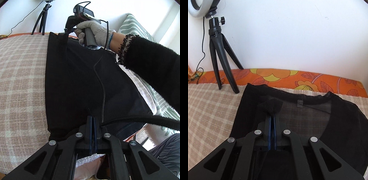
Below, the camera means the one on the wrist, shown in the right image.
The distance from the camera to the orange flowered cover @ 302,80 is 241 mm.
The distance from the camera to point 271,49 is 221 mm.
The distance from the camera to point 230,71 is 182 mm.
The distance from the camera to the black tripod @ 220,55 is 149 mm.
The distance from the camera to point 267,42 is 204 mm.
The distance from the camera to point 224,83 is 244 mm.
